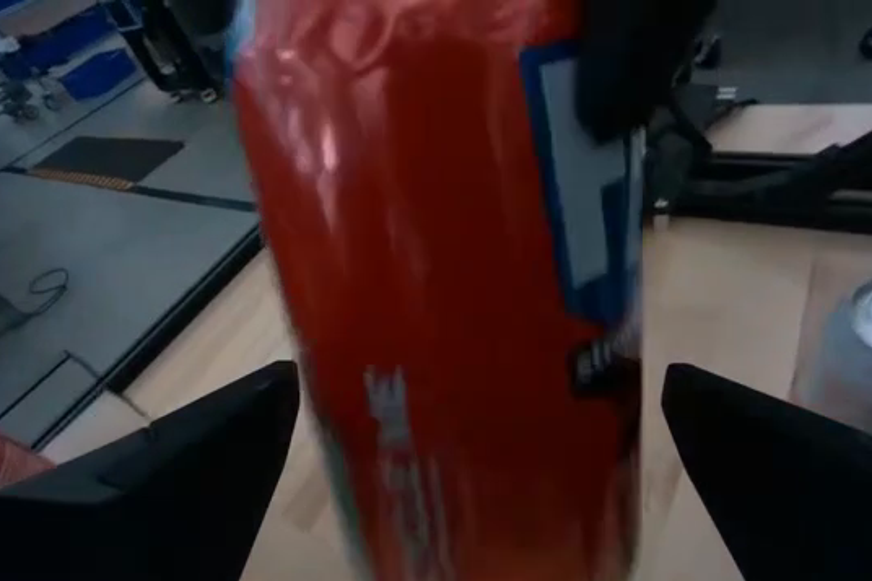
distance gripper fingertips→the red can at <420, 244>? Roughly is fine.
2 in

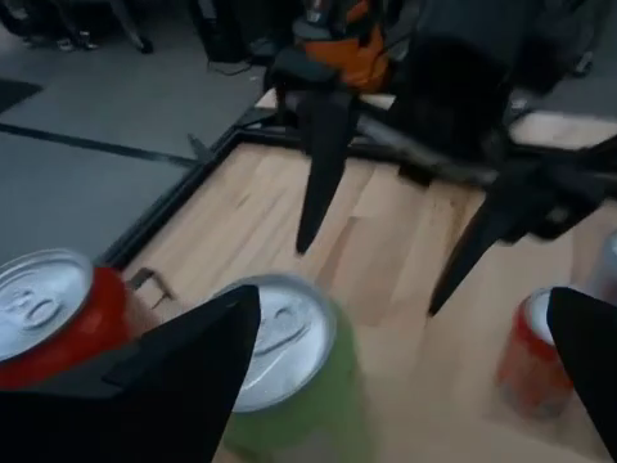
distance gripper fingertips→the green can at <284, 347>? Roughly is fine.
2 in

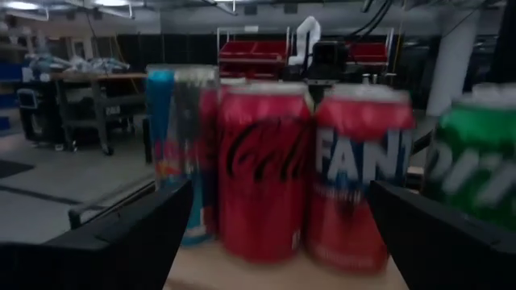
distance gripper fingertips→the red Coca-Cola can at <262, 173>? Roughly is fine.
2 in

